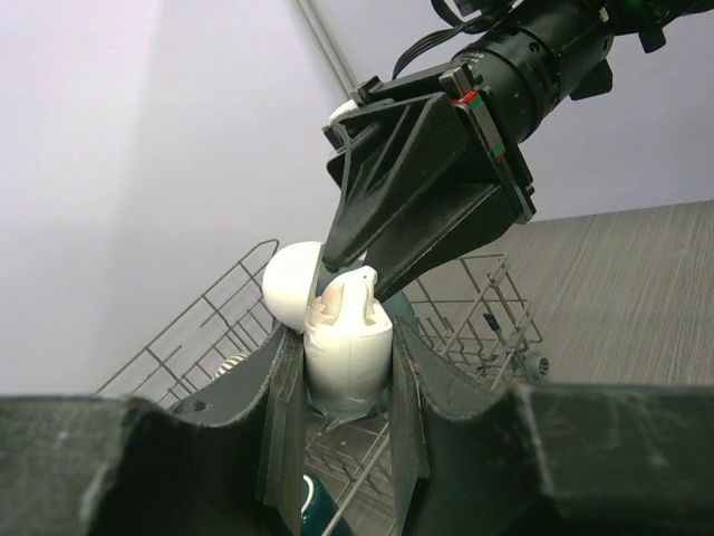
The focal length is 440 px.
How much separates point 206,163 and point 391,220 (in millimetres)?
674

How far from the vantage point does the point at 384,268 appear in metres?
0.18

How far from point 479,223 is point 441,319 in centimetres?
51.3

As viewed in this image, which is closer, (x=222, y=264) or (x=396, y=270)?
(x=396, y=270)

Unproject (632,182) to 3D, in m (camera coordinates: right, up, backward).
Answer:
(0.453, 0.145, -0.717)

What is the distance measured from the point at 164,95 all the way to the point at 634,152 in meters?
0.76

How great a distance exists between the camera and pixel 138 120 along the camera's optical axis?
2.264 feet

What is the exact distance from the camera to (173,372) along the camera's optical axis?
2.329ft

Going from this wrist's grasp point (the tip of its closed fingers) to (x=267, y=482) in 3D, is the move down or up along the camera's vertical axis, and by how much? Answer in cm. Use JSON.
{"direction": "down", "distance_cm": 1.7}

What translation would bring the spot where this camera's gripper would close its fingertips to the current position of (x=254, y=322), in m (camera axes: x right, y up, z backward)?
(-0.186, -0.077, -0.655)

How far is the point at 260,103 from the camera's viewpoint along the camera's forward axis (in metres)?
0.83

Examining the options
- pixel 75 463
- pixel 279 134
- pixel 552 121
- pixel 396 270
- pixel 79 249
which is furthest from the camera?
pixel 279 134

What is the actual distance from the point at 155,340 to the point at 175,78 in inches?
17.07

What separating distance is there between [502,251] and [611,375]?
35.9 centimetres

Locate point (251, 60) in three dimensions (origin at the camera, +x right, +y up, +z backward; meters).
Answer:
(-0.201, 0.394, -0.820)

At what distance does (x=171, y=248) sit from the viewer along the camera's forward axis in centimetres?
71.6

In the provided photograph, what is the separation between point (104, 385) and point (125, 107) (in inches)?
16.80

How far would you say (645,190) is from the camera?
2.329 ft

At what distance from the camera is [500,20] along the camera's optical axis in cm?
22.6

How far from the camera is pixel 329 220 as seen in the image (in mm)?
926

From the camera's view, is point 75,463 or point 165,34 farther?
point 165,34

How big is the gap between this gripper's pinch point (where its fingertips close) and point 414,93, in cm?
12.4

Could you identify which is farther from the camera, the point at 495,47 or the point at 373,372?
the point at 495,47

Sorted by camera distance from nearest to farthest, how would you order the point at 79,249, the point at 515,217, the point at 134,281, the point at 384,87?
the point at 515,217, the point at 384,87, the point at 79,249, the point at 134,281

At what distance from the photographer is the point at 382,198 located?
16.6cm

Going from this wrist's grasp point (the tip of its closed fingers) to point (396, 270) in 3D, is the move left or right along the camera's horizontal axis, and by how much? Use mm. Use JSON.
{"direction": "right", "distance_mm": 19}

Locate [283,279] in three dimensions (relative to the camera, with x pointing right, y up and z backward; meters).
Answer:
(-0.019, -0.002, -0.114)
